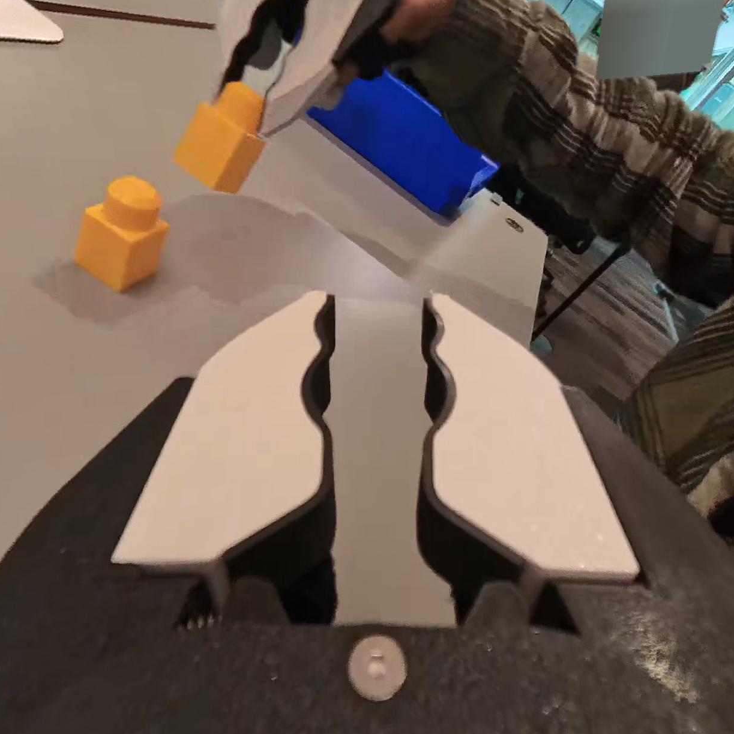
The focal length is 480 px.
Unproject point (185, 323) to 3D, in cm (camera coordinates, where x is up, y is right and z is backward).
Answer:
(2.8, -10.7, -28.9)

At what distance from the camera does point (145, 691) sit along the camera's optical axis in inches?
1.98

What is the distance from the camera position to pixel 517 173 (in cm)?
207.4

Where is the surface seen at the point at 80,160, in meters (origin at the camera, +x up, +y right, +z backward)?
(0.147, -0.201, -0.337)

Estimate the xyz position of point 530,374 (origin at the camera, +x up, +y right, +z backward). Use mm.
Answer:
(-1, 33, -96)

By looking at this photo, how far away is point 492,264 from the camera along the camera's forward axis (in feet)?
1.95

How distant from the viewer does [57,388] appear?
22.7 centimetres

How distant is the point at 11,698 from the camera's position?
54mm

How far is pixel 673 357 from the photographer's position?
0.39 m

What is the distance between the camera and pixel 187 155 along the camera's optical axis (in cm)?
27.8

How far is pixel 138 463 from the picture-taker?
78mm

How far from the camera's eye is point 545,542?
2.64 inches

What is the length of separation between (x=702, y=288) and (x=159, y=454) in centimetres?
49.6

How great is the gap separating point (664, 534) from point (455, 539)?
0.03 metres
